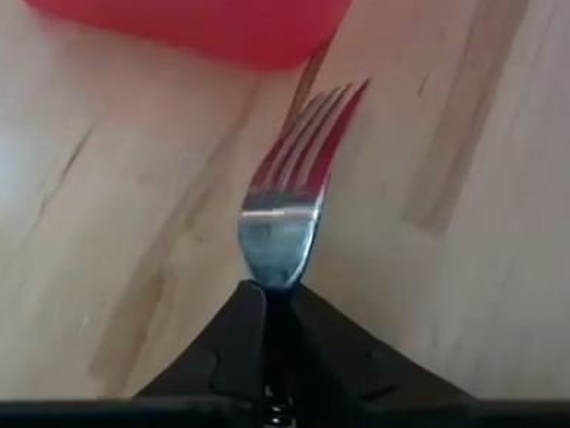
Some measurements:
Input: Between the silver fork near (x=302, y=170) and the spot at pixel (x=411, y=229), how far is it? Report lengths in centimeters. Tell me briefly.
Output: 3cm or so.
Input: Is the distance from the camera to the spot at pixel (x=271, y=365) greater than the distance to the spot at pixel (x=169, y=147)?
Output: Nope
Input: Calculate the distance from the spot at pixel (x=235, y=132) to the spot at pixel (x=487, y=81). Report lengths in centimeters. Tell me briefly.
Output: approx 6cm
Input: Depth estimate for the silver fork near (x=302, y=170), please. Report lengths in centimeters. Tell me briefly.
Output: I'd estimate 12cm.
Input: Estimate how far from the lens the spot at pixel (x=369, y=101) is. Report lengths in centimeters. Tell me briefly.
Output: It's 13cm away.
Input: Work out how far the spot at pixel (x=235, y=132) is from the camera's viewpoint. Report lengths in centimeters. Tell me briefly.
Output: The camera is 13cm from the spot at pixel (x=235, y=132).
